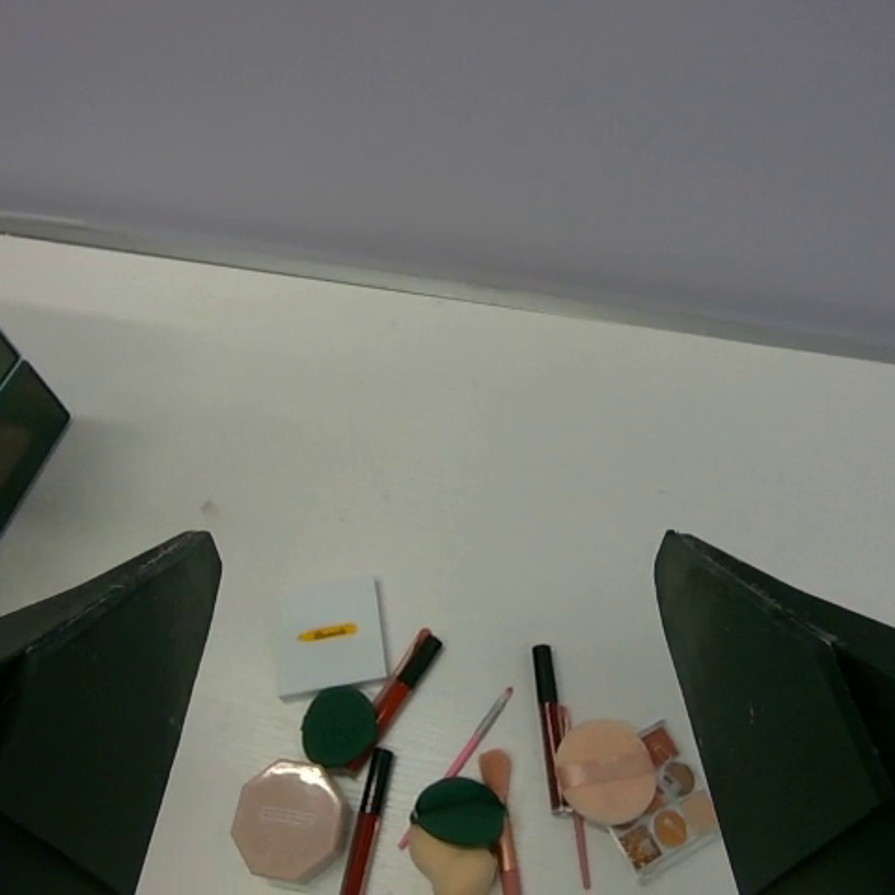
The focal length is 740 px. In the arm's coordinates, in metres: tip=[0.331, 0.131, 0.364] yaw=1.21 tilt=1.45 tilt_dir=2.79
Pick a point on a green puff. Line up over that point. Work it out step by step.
Green puff: pixel (461, 812)
Spot straight below the gripper: (475, 804)
Offset right in the image ~ -0.008 m
Offset up in the image ~ -0.004 m
Image right, in the arm's axes = (cos(yaw), sin(yaw)) = (cos(1.21), sin(1.21)) = (0.353, 0.936)
Image up, in the arm's axes = (-sin(yaw), cos(yaw)) = (-0.936, 0.353)
Move = offset right * image right + offset up * image up = -0.008 * (0.353, 0.936) + (-0.004) * (-0.936, 0.353) = (0.001, -0.009) m
New position = tip + move = (0.331, 0.131) + (0.001, -0.009) = (0.332, 0.122) m
Distance to move = sqrt(0.001**2 + (-0.009)**2) = 0.009 m
Already lined up (within 0.02 m)? 0.009 < 0.02, so yes
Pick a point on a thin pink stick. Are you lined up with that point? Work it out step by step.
Thin pink stick: pixel (498, 707)
Spot straight below the gripper: (475, 804)
Offset right in the image ~ 0.016 m
Offset up in the image ~ 0.062 m
Image right, in the arm's axes = (cos(yaw), sin(yaw)) = (cos(1.21), sin(1.21)) = (0.353, 0.936)
Image up, in the arm's axes = (-sin(yaw), cos(yaw)) = (-0.936, 0.353)
Move = offset right * image right + offset up * image up = 0.016 * (0.353, 0.936) + 0.062 * (-0.936, 0.353) = (-0.052, 0.037) m
New position = tip + move = (0.331, 0.131) + (-0.052, 0.037) = (0.279, 0.168) m
Distance to move = sqrt((-0.052)**2 + 0.037**2) = 0.064 m
Lined up (within 0.02 m)? 0.064 >= 0.02, so no
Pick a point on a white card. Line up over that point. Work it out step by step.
White card: pixel (329, 638)
Spot straight below the gripper: (475, 804)
Offset right in the image ~ -0.098 m
Offset up in the image ~ 0.107 m
Image right, in the arm's axes = (cos(yaw), sin(yaw)) = (cos(1.21), sin(1.21)) = (0.353, 0.936)
Image up, in the arm's axes = (-sin(yaw), cos(yaw)) = (-0.936, 0.353)
Move = offset right * image right + offset up * image up = -0.098 * (0.353, 0.936) + 0.107 * (-0.936, 0.353) = (-0.135, -0.054) m
New position = tip + move = (0.331, 0.131) + (-0.135, -0.054) = (0.196, 0.077) m
Distance to move = sqrt((-0.135)**2 + (-0.054)**2) = 0.145 m
Already lined up (within 0.02 m)? 0.145 >= 0.02, so no
